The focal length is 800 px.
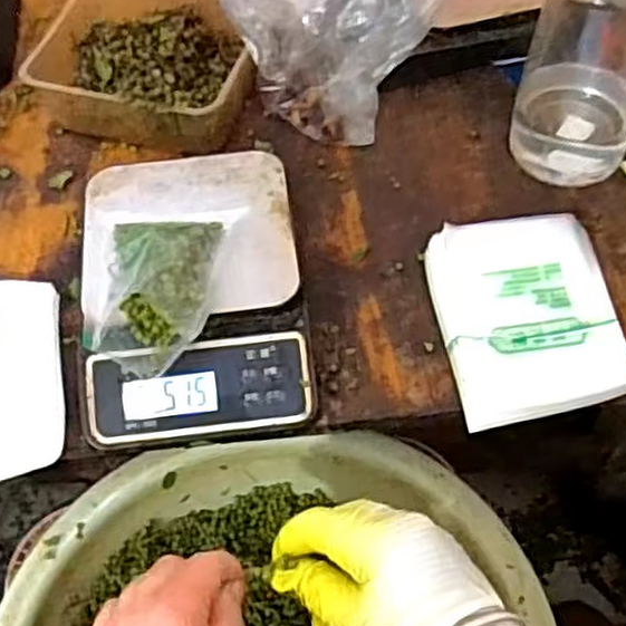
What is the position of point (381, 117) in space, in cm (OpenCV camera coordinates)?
(5.8, -16.5, 68.2)

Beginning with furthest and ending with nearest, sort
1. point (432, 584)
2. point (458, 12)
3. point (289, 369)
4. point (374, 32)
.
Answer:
point (458, 12) > point (374, 32) > point (289, 369) > point (432, 584)

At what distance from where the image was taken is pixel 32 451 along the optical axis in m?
0.522

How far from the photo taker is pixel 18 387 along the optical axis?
543 millimetres

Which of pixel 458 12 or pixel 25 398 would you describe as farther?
pixel 458 12

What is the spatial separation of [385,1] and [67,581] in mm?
475

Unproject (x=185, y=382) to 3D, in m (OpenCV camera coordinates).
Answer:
(-0.083, 0.046, 0.524)

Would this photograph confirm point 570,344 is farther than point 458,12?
No

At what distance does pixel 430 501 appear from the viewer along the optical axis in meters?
0.588

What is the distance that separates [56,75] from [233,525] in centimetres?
40.9

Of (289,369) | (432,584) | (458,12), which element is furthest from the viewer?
(458,12)

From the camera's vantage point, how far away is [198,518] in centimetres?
65.6

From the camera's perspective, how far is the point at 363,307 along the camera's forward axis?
1.896ft

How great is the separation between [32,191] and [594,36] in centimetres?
43.9

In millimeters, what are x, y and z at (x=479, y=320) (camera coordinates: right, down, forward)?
(115, 6, 547)

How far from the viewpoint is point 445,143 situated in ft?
2.183

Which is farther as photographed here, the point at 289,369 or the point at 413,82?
the point at 413,82

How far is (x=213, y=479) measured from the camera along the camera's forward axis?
0.641m

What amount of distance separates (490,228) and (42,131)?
0.394 metres

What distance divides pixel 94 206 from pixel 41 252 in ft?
0.259

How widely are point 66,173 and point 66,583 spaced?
32.3 cm

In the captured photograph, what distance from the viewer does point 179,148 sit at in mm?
659

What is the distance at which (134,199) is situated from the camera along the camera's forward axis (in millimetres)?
572
